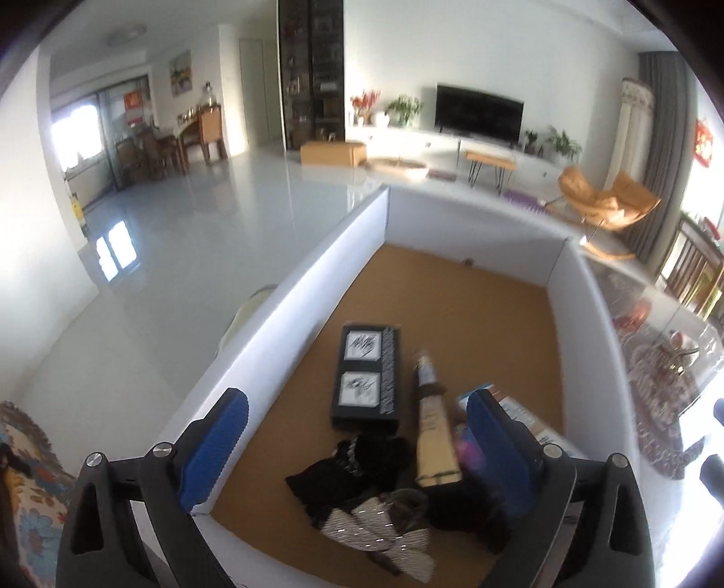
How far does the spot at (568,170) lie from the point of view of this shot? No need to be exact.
Approx. 151 cm
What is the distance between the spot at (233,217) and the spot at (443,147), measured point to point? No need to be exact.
Approx. 200 cm
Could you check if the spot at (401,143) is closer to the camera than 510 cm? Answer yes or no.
Yes
